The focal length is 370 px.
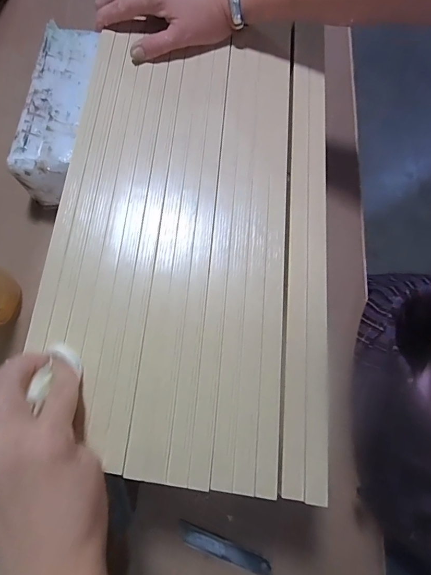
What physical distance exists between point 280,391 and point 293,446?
40 millimetres

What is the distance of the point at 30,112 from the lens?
39.8 centimetres

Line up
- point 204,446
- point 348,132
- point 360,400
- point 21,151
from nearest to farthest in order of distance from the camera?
1. point 204,446
2. point 21,151
3. point 360,400
4. point 348,132

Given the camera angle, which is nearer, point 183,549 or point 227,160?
point 227,160

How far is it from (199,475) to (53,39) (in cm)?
51.5

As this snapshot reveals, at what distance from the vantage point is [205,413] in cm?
30.2

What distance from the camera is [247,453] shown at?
0.955ft

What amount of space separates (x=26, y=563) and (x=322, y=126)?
0.389 meters

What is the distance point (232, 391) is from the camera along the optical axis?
0.311 meters

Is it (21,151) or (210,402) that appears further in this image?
(21,151)

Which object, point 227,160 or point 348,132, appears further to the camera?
point 348,132

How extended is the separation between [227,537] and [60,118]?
1.625 ft

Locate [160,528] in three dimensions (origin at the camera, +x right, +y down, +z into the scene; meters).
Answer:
(-0.062, 0.248, 0.408)

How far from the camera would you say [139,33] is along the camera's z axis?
13.90 inches

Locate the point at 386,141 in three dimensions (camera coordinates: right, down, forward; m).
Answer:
(0.700, -0.620, 1.562)

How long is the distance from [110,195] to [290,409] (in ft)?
0.782

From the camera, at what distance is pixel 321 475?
287mm

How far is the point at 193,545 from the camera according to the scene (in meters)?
0.411

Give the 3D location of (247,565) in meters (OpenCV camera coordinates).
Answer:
(0.027, 0.279, 0.414)

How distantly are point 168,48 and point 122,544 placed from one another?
505 millimetres

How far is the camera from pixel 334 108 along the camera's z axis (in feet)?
1.811

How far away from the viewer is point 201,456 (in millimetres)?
287

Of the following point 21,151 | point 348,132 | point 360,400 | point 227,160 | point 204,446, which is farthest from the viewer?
point 348,132
